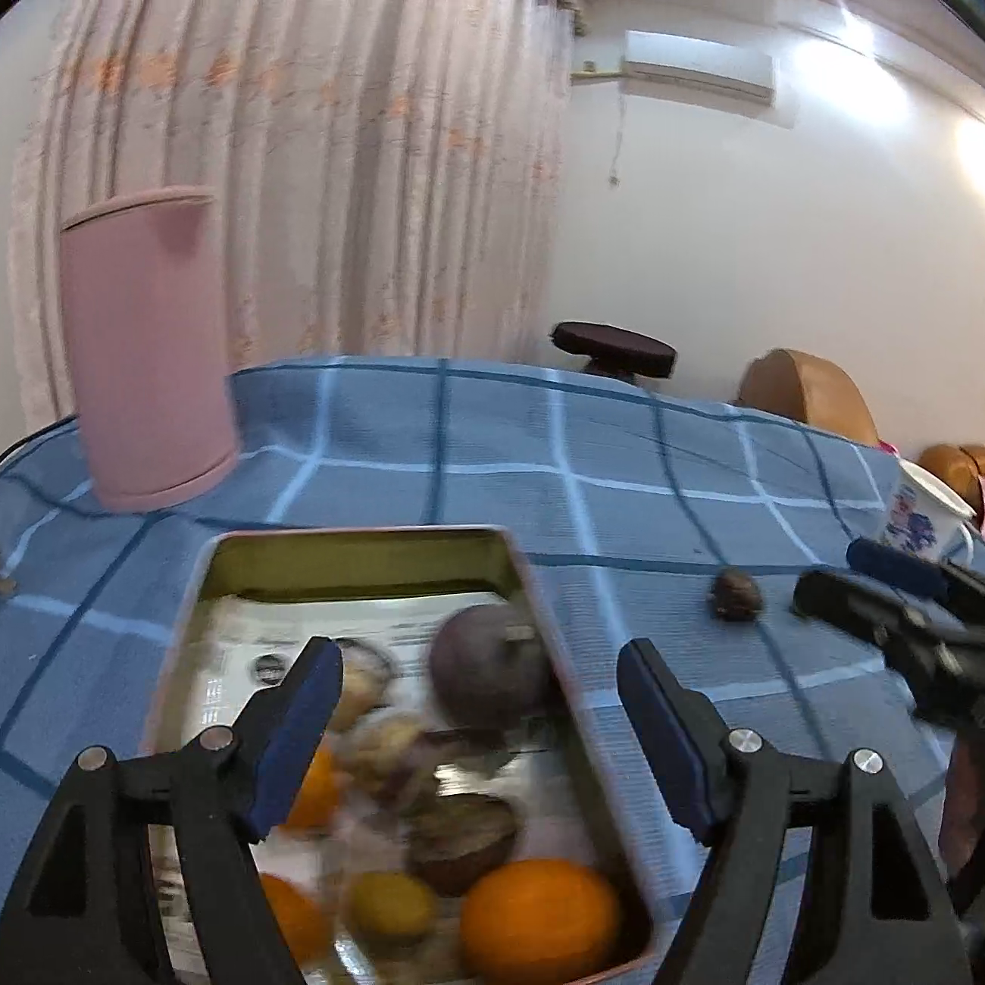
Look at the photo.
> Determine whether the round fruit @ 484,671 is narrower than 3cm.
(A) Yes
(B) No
(B) No
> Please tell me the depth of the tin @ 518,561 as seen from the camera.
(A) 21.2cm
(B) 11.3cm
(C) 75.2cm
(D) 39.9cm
(A) 21.2cm
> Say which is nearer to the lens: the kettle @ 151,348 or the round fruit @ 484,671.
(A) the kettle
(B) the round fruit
(B) the round fruit
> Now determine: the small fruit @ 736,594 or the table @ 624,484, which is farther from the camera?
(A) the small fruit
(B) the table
(B) the table
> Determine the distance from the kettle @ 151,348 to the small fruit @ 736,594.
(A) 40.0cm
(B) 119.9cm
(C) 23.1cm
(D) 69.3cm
(A) 40.0cm
